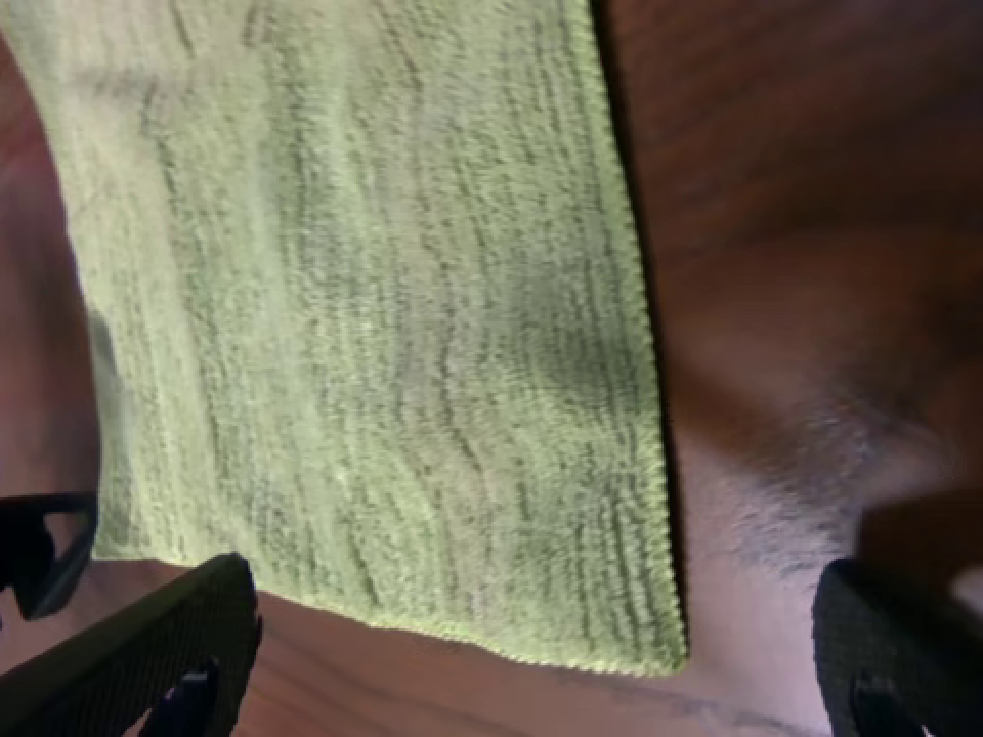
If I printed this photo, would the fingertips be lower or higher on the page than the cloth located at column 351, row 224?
Lower

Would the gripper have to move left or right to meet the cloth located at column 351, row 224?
Left

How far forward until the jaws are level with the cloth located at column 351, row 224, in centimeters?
9.3 centimeters

